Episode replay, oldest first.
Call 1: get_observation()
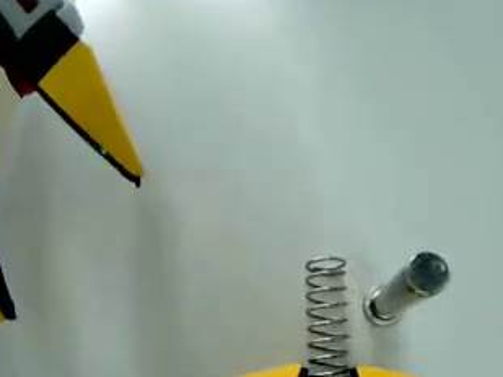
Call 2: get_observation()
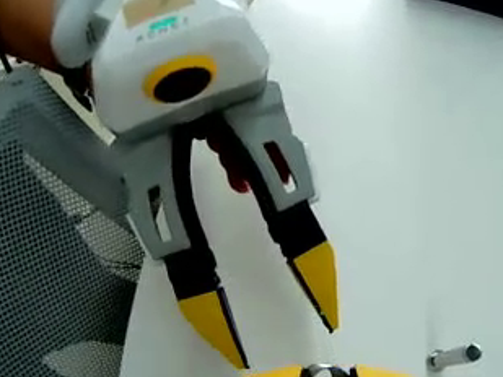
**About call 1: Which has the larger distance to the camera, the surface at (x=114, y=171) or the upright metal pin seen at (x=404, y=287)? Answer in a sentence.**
The surface at (x=114, y=171), it's more distant.

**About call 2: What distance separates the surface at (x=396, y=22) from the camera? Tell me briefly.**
Depth: 42.5cm.

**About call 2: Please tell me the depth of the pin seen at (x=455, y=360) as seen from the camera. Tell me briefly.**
Around 15.9cm.

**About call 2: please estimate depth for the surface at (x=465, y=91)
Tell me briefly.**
Somewhere near 33.7cm.

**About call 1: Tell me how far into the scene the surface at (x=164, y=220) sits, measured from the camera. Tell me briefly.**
15.5cm from the camera.

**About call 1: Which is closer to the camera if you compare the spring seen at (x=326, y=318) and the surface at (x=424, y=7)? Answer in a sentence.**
That's the spring seen at (x=326, y=318).

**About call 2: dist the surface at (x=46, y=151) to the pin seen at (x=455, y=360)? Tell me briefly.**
approx 30.1cm

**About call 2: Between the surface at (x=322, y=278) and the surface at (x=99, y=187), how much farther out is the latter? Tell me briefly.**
Looks like 9.2cm.

